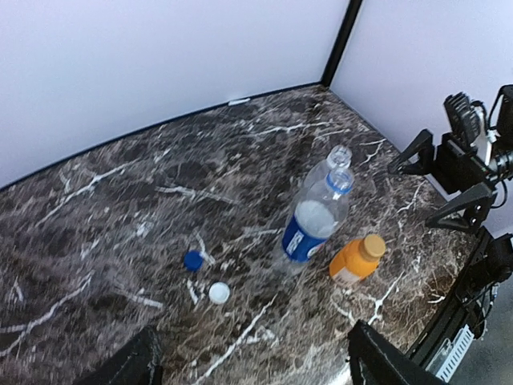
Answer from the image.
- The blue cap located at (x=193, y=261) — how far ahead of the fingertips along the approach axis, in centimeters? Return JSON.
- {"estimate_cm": 28.9}
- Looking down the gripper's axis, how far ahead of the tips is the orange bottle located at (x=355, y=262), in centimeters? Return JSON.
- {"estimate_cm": 25.5}
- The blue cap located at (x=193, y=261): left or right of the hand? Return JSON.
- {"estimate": "left"}
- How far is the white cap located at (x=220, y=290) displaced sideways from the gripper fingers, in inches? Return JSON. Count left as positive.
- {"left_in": 2.0}
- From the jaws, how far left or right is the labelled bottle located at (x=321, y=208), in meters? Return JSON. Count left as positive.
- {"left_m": -0.080}
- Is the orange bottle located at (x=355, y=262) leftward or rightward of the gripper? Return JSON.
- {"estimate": "right"}
